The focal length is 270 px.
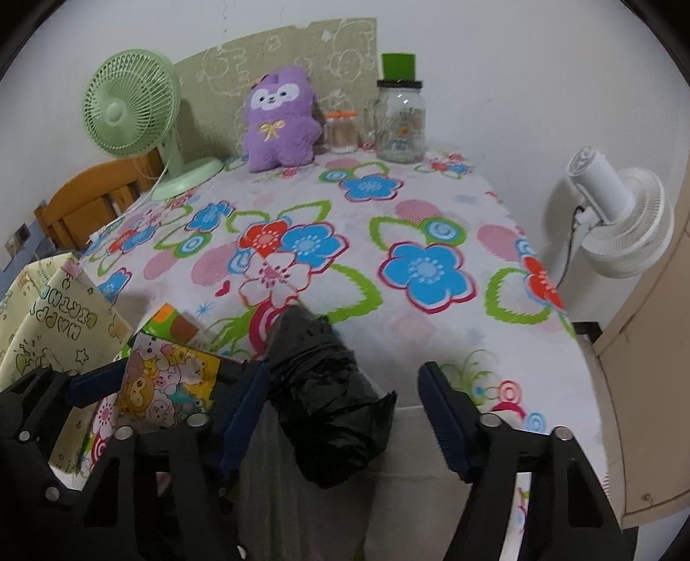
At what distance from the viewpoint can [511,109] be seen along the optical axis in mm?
406

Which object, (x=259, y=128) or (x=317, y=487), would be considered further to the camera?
(x=259, y=128)

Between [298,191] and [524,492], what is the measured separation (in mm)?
385

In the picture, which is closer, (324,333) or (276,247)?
(324,333)

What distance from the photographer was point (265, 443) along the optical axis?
0.412 ft

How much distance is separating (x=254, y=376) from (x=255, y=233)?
8.56 inches

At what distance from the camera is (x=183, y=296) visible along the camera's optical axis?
0.219 metres

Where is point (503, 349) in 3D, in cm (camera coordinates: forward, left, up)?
(15.7, -10.8, -4.5)

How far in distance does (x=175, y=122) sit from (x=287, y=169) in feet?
0.771

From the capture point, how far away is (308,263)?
0.236 metres

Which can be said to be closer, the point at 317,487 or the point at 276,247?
the point at 317,487

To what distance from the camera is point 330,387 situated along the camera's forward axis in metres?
0.104

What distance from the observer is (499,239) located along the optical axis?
246mm

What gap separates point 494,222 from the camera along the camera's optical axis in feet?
0.884

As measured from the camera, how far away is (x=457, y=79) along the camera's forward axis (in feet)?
1.291

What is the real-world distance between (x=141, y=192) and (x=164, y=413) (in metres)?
0.805

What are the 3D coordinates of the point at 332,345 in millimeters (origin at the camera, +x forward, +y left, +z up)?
(125, 6, -30)

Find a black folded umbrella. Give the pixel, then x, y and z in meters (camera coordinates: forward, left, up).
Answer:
(328, 404), at (0.097, 0.006, -0.048)
